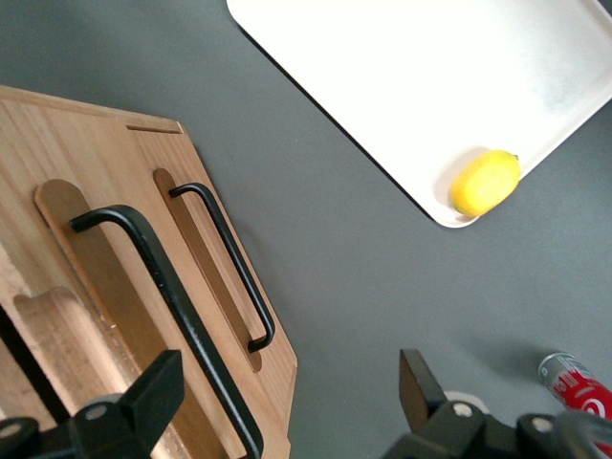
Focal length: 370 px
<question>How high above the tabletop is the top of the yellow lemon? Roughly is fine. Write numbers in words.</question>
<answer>forty-eight millimetres</answer>
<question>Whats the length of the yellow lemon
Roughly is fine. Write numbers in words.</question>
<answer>eighty millimetres</answer>
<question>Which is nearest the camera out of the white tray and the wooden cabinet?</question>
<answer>the wooden cabinet</answer>
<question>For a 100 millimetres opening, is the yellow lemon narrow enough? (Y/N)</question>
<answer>Y</answer>
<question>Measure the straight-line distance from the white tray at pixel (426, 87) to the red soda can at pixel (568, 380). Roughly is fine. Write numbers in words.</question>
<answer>three hundred eighty-one millimetres</answer>
